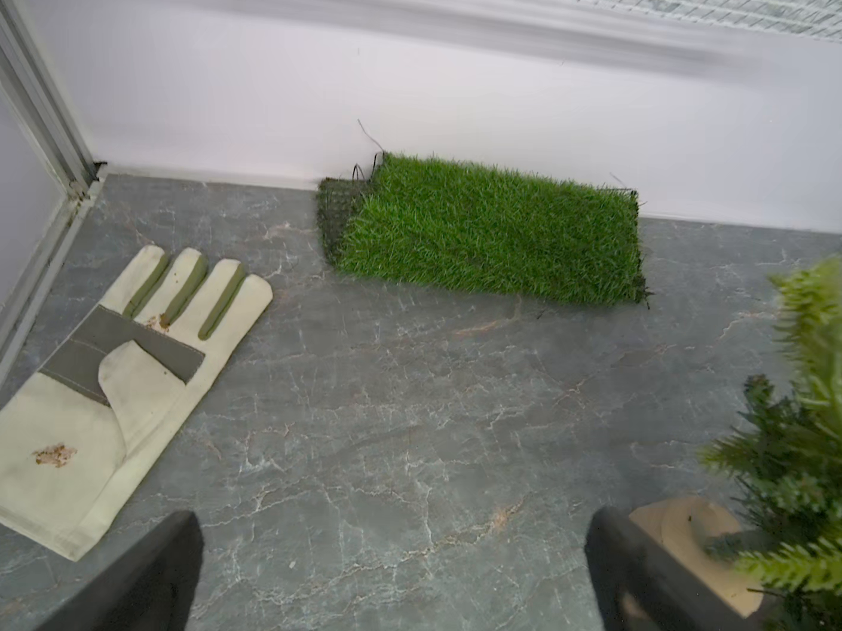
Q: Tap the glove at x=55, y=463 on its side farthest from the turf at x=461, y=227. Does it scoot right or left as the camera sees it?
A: right
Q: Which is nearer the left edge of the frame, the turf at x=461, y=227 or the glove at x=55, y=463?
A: the glove
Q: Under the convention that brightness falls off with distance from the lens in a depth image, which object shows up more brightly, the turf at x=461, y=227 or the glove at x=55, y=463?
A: the glove
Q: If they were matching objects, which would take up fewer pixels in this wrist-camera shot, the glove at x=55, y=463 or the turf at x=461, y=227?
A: the turf
